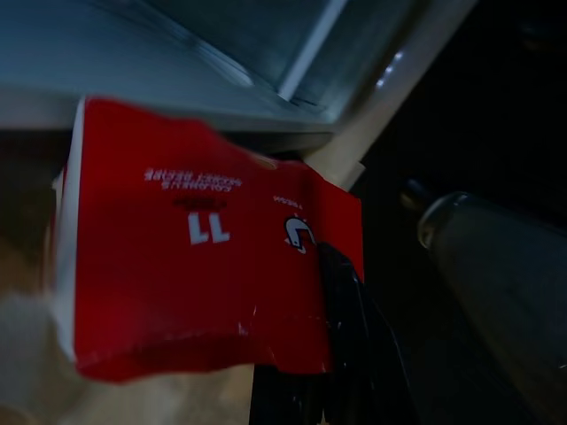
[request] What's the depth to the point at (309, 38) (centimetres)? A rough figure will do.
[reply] 33 cm
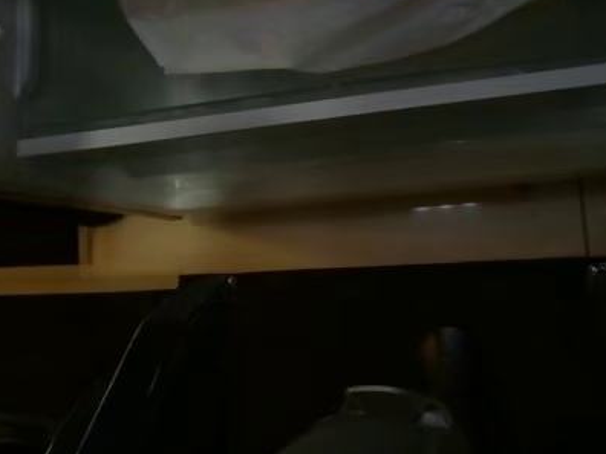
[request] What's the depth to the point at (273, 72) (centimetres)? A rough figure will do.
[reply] 34 cm
